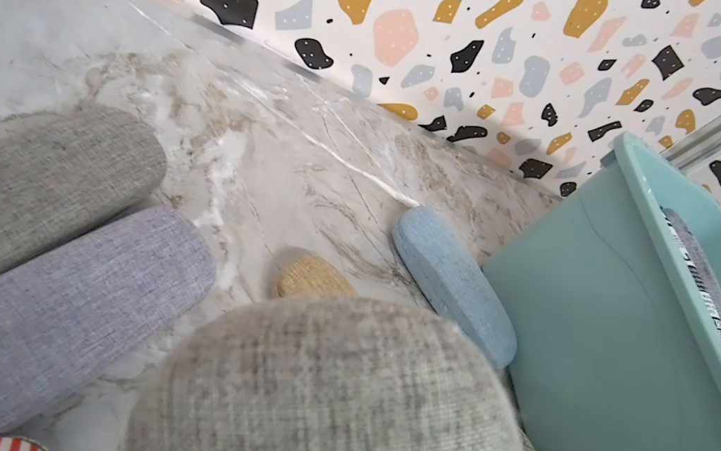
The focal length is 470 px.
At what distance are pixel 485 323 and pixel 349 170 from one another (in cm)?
18.6

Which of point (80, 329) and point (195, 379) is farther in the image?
point (80, 329)

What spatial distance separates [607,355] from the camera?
38.8 centimetres

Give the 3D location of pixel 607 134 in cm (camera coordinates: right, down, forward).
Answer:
(35.0, -11.6, 72.8)

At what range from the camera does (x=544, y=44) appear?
0.585 meters

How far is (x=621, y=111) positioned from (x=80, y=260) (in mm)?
695

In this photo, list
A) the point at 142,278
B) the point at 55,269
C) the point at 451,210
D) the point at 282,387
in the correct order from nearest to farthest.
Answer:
the point at 282,387
the point at 55,269
the point at 142,278
the point at 451,210

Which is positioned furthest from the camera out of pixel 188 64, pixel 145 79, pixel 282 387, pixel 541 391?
pixel 541 391

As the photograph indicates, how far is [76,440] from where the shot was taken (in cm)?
21.8

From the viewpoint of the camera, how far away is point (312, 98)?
1.609ft

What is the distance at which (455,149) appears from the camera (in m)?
0.637

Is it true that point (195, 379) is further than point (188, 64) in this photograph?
No

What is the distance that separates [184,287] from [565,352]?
32.7 cm

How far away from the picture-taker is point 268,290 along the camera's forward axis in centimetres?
33.9

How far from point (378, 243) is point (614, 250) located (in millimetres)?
195

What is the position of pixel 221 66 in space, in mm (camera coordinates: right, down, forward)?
(-126, -130, 428)

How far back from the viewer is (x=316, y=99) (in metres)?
0.493

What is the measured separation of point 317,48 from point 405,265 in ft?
0.807

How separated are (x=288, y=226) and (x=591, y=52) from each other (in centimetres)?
43.7

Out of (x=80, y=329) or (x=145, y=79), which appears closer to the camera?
(x=80, y=329)

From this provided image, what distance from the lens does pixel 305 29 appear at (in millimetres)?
514

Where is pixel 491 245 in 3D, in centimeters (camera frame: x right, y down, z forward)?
(15.2, 2.6, 57.5)

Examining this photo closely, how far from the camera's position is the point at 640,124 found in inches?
28.38
